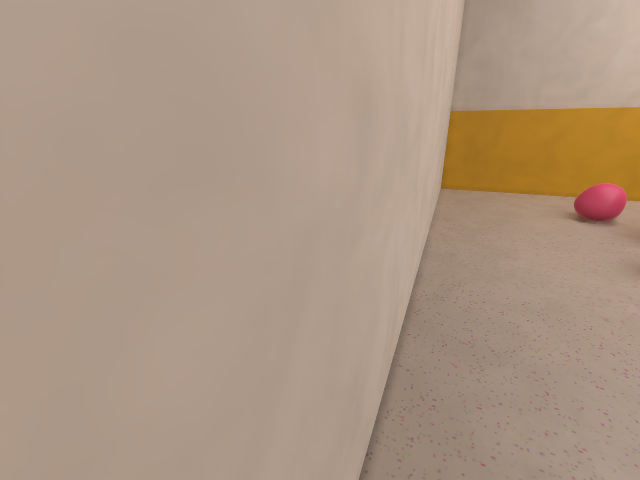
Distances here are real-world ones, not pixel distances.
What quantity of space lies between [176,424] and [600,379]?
1680 mm

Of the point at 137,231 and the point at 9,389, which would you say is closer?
the point at 9,389

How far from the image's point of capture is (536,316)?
64.98 inches

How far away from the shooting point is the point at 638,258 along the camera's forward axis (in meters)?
2.280

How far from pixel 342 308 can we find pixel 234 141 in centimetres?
36.9

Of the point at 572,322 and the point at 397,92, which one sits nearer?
the point at 397,92

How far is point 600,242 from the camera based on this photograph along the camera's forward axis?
2571mm

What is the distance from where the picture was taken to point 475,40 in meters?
3.866

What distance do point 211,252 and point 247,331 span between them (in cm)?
8.7

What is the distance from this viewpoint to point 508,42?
375.1 cm

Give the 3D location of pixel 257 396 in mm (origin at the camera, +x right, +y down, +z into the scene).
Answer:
(-58, 146, 290)

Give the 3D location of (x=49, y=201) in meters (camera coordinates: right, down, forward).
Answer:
(-0.104, -0.015, 0.119)

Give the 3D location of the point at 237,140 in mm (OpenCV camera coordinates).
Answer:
(-57, -69, 216)

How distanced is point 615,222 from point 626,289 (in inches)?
63.16

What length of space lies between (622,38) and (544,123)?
1.022 metres

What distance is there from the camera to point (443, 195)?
4156 millimetres

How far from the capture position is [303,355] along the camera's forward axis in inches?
15.09

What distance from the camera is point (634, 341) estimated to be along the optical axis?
145.9cm

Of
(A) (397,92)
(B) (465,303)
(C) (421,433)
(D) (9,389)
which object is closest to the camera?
(D) (9,389)

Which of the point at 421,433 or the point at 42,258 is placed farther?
the point at 421,433

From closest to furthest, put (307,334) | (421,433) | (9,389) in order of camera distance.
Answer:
(9,389), (307,334), (421,433)

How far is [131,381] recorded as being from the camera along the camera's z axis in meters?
0.163

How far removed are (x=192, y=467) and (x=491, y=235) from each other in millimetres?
3019
